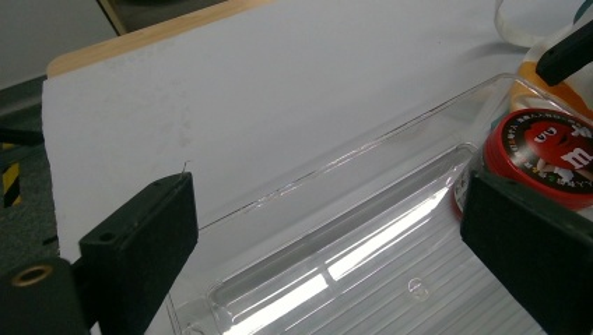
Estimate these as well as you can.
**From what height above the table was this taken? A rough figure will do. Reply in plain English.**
It's 221 mm up.

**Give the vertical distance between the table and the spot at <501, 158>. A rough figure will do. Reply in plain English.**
Its height is 76 mm.

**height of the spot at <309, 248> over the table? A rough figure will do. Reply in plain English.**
It's 0 mm up.

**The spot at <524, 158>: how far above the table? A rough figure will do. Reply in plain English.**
It's 79 mm up.

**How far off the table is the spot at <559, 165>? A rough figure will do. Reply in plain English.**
It's 80 mm up.

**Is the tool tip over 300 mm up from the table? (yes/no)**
no

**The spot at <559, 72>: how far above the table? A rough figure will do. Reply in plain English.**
It's 95 mm up.

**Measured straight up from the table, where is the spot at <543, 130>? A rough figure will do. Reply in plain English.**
It's 81 mm up.

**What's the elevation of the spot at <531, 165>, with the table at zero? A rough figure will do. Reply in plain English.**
It's 80 mm up.

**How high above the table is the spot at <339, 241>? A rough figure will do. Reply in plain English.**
It's 0 mm up.

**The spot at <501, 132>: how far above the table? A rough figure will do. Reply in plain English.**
Its height is 79 mm.

